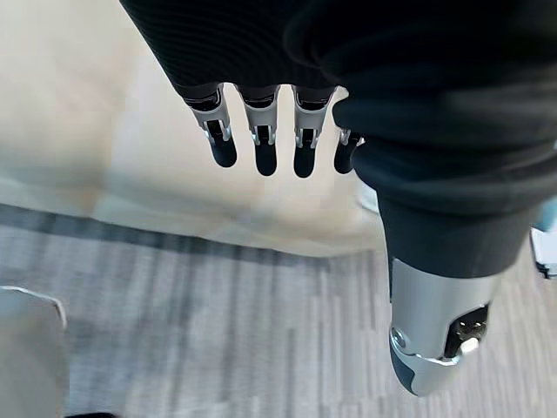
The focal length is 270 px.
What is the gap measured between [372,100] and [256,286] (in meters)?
0.792

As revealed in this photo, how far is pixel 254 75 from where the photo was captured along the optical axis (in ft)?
0.275

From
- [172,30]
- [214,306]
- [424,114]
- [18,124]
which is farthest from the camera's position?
[214,306]

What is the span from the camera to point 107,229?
23.53 inches

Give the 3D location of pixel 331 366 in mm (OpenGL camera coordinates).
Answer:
(157, -471, -907)

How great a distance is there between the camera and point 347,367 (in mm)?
940

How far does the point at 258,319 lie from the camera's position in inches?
31.58

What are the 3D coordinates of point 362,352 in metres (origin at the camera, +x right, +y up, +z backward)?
(0.282, -0.460, -0.982)

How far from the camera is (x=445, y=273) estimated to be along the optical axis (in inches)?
2.51

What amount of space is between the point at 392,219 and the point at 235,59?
0.202 ft

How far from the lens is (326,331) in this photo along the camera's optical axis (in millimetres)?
919

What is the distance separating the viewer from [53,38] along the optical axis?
0.755ft

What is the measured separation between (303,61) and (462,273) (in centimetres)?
6.2

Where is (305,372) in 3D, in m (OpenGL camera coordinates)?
(0.066, -0.462, -0.853)

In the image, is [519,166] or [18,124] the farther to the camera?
[18,124]

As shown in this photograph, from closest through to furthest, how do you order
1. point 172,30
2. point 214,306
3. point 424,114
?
point 424,114, point 172,30, point 214,306

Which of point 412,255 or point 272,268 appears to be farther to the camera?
point 272,268

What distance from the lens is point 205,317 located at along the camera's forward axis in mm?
707

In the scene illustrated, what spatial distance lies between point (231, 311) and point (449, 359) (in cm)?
73.0

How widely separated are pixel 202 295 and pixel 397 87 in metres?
0.733

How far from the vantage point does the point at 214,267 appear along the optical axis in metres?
0.748

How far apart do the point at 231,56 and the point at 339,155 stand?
0.103 metres

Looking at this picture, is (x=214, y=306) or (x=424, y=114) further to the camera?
(x=214, y=306)
